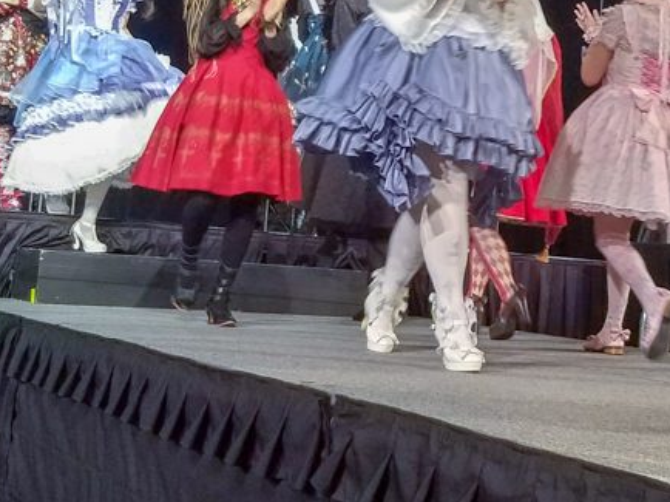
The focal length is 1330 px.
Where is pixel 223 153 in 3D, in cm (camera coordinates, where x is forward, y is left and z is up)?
(508, 42, 37)

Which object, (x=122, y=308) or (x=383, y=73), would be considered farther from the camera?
(x=122, y=308)

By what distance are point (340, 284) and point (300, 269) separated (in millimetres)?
239

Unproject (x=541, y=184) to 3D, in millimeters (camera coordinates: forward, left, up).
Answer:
(5308, -826, 265)

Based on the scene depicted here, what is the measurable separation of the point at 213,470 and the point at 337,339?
1.55m

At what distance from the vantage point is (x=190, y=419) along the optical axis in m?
3.31

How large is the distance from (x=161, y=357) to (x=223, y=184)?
1675mm

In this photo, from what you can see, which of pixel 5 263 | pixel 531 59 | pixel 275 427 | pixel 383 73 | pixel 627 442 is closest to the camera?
pixel 627 442

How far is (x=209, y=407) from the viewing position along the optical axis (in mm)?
3234

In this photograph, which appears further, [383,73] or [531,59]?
[531,59]

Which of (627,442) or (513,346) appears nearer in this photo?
(627,442)

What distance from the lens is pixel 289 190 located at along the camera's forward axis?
17.1ft

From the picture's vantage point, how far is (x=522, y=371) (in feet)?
12.7

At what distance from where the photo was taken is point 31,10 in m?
8.03

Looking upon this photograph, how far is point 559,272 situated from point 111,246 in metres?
2.81

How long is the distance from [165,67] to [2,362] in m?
2.17

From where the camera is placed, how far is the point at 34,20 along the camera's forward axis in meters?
8.16

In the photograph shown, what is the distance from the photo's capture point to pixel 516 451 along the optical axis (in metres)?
2.20

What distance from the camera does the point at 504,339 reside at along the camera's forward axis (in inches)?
223

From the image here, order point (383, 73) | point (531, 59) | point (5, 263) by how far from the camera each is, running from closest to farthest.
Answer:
1. point (383, 73)
2. point (531, 59)
3. point (5, 263)

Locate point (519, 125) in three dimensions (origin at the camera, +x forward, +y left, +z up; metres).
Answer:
(3.63, -0.51, 0.34)

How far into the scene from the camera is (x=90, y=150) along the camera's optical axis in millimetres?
6451

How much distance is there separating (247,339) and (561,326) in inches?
171
